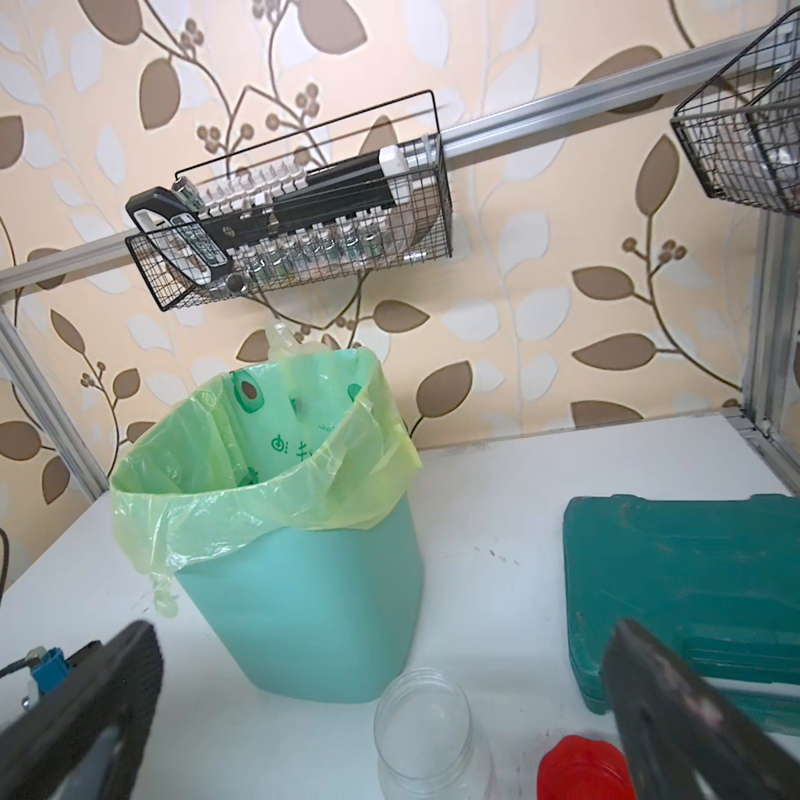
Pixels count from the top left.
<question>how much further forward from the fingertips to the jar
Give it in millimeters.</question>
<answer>96</answer>
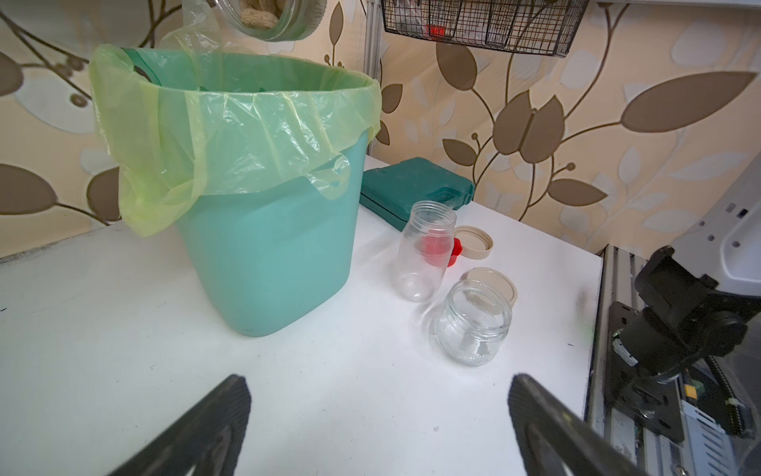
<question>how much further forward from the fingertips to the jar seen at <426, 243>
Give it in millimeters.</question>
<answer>243</answer>
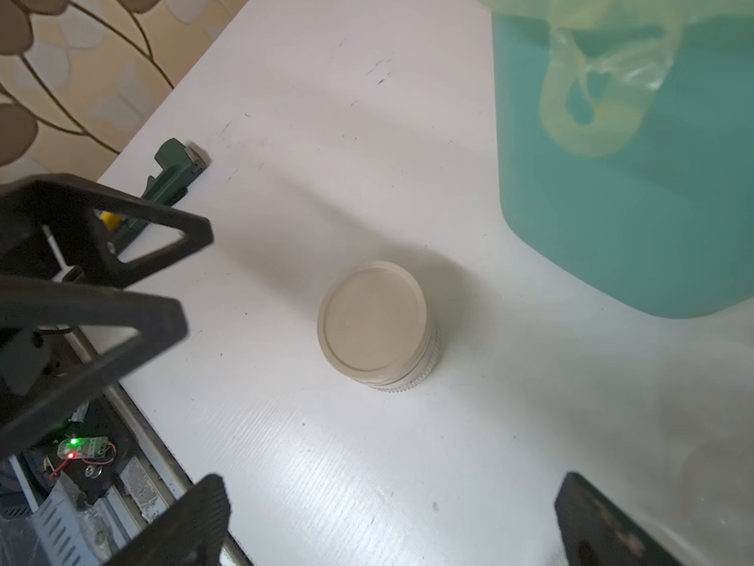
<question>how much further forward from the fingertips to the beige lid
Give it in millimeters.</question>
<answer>135</answer>
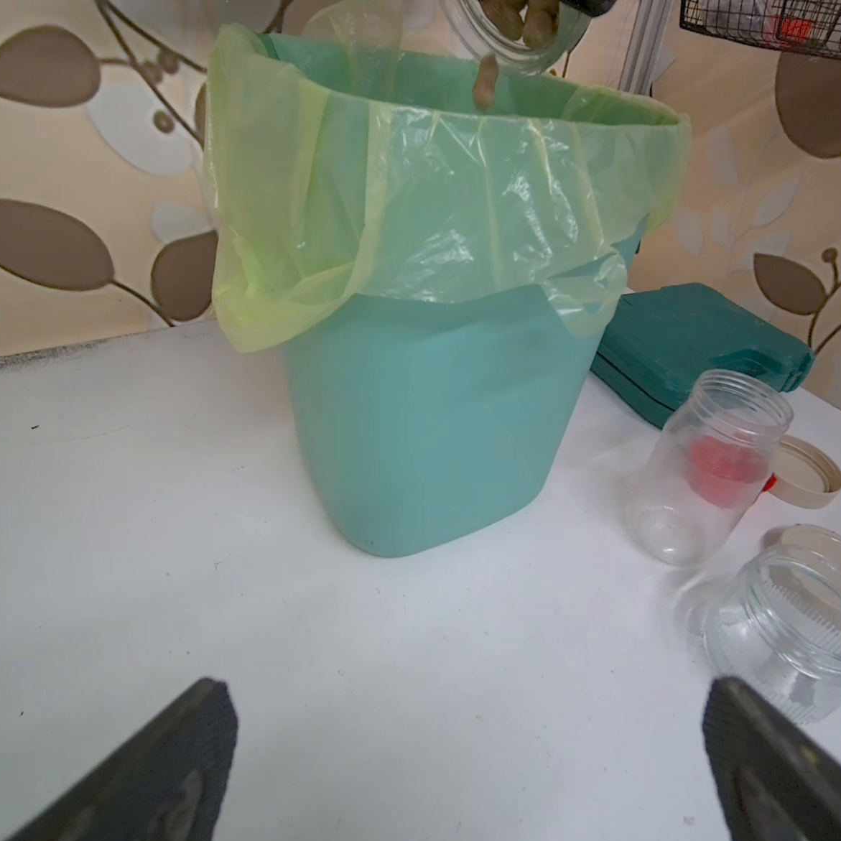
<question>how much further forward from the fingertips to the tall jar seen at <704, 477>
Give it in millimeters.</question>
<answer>211</answer>
